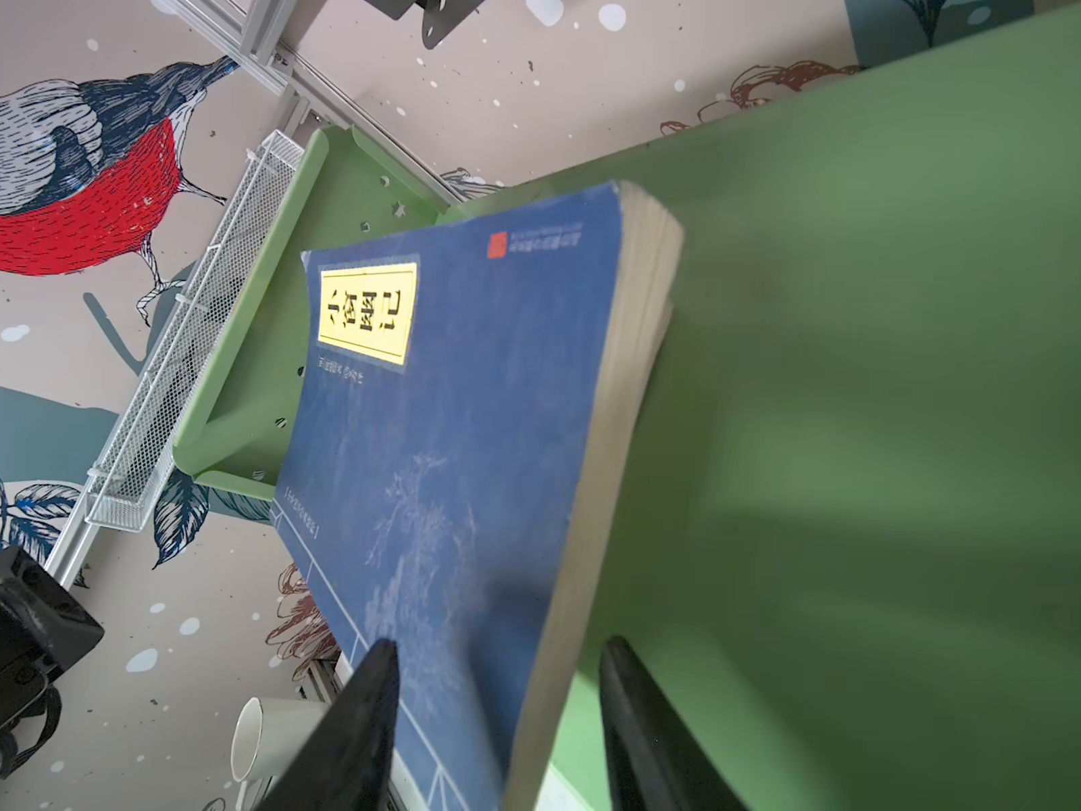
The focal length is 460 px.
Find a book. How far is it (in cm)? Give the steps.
Pixel: (489, 328)
Opposite edges: (407, 769), (498, 213)
Apparent size = √((498 − 407)² + (769 − 213)²) = 563 px
Real size ≈ 12.6 cm
Distance from the camera = focal length × real size ÷ apparent size = 460 × 12.6 ÷ 563 = 10.3 cm
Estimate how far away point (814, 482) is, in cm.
10.3
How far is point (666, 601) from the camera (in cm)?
11.6
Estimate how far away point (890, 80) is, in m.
0.119
